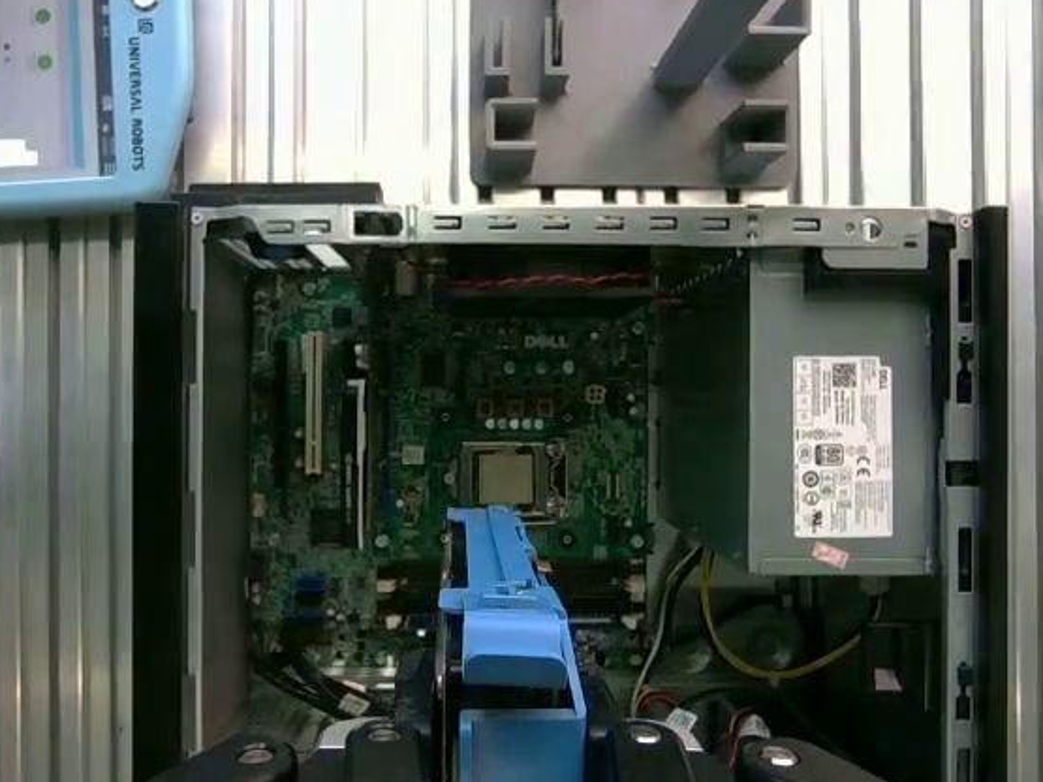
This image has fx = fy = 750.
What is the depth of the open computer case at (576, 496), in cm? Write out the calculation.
True size ≈ 35.3 cm
Edge pixels: (139, 482), (999, 511)
Size in the image = √((999 − 139)² + (511 − 482)²) = 860 px
Distance from the camera = focal length × true size / size in the image = 750 × 35.3 / 860 = 30.8 cm
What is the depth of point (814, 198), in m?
0.474
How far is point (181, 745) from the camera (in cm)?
30.3
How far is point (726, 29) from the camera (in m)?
0.391
